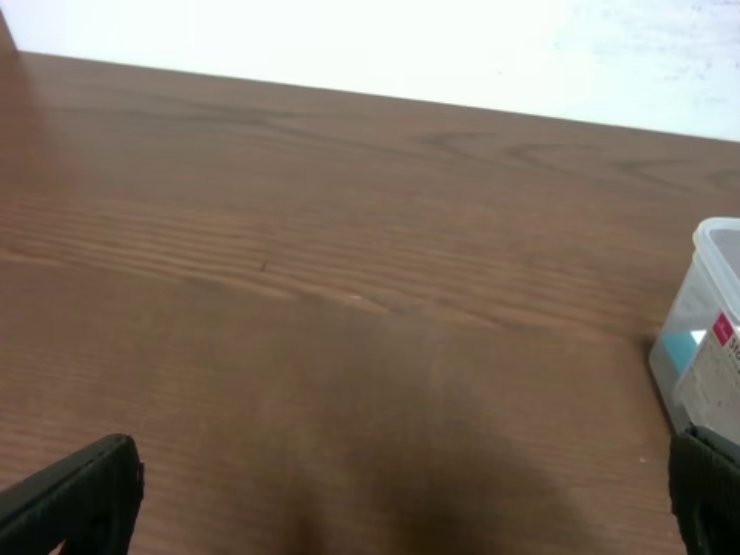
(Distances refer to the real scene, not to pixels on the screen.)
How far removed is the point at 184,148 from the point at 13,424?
29.2cm

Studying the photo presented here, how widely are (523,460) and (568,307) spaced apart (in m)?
0.126

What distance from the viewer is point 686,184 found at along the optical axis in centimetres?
46.1

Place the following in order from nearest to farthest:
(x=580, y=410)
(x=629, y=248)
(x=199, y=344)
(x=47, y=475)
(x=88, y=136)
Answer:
(x=47, y=475)
(x=580, y=410)
(x=199, y=344)
(x=629, y=248)
(x=88, y=136)

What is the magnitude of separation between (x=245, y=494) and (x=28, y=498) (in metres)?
0.183

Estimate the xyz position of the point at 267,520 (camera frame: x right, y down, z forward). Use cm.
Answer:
(-4.6, 11.0, 23.2)

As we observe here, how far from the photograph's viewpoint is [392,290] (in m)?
0.347

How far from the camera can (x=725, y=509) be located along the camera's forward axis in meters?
0.071

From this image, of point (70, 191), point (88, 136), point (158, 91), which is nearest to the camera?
point (70, 191)

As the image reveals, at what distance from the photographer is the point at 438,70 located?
557 millimetres

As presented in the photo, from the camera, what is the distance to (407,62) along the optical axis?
0.558m

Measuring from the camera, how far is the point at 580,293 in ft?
1.135

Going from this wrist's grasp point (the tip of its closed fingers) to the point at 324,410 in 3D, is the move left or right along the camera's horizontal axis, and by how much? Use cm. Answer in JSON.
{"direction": "left", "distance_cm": 3.3}

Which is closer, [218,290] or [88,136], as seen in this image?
[218,290]

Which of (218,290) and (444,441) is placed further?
(218,290)

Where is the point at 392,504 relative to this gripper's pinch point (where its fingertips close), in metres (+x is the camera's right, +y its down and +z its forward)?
(0.002, 0.074, 0.142)

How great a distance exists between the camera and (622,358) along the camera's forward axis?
0.301 m

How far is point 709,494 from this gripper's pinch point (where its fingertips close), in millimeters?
50

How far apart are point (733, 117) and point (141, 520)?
651 mm

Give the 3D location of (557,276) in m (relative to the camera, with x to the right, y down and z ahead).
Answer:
(0.139, -0.001, 0.359)

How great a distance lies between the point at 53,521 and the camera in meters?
0.073

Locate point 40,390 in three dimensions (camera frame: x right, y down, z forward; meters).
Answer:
(-0.176, 0.061, 0.286)

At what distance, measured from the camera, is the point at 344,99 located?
1.920 ft

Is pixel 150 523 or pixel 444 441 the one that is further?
pixel 444 441

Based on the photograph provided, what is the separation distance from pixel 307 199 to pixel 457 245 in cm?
13.3

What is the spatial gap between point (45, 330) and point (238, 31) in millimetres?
408

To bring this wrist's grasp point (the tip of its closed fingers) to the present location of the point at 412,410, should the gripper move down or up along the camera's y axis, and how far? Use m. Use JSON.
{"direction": "down", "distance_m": 0.040}
